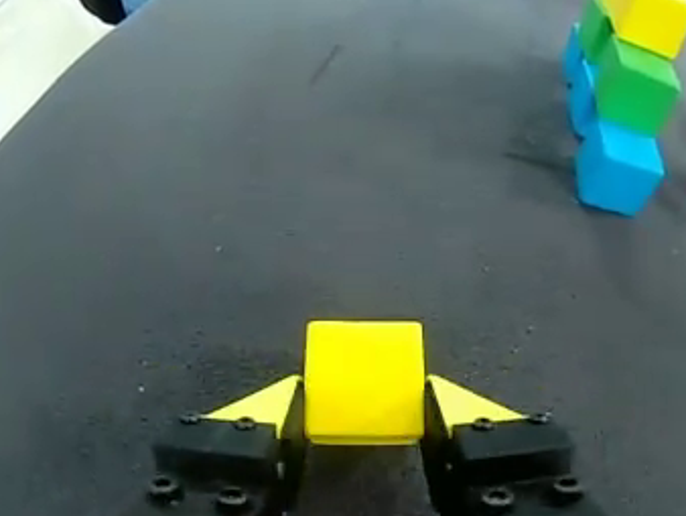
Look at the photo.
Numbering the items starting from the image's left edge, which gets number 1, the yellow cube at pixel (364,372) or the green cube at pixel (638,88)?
The yellow cube.

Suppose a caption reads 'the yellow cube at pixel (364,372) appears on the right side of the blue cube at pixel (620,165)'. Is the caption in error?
Yes.

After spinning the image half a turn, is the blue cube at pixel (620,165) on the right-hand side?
No.

